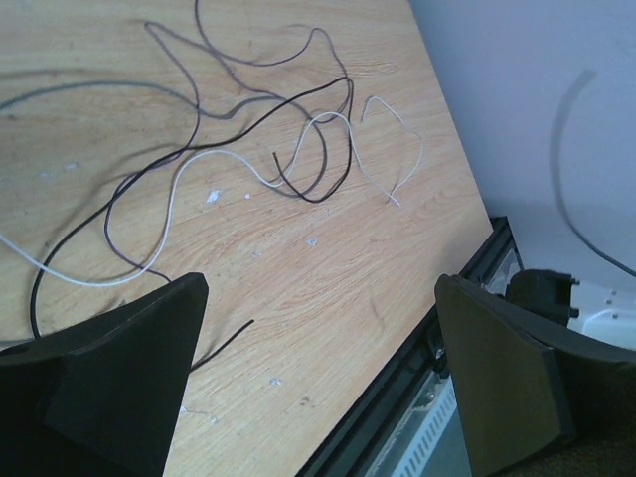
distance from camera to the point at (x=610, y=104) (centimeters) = 61.1
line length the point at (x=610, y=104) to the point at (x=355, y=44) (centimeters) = 43.0
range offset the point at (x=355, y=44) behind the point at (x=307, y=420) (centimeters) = 17.3
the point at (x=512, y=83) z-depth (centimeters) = 68.3
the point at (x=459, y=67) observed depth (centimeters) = 72.3
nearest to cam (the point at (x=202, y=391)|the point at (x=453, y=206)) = point at (x=202, y=391)
